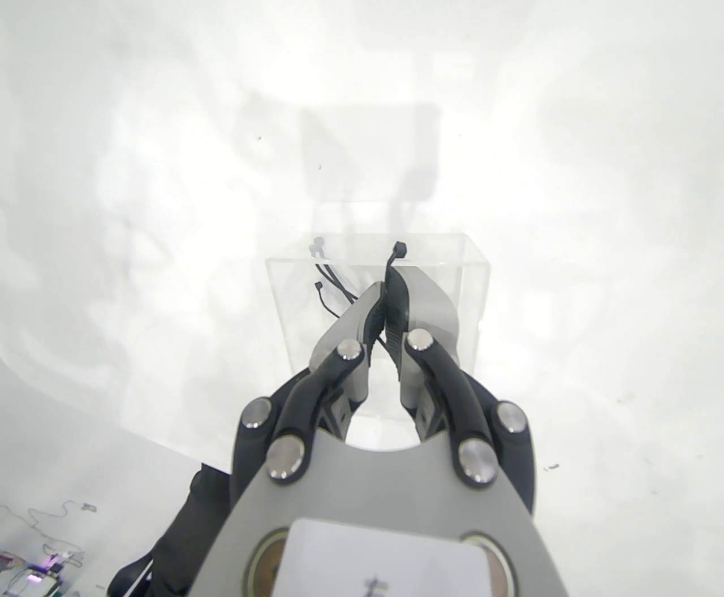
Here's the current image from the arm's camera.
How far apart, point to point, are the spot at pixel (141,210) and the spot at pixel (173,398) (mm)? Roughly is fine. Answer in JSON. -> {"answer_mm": 166}
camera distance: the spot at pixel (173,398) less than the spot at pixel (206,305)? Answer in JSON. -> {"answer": false}
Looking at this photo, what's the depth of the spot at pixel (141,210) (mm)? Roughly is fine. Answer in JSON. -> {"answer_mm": 150}
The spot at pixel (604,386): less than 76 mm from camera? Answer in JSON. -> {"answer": false}
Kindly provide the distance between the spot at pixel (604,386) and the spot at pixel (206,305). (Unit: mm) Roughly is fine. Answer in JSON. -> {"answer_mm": 264}
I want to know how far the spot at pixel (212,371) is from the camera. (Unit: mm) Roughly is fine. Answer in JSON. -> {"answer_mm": 200}
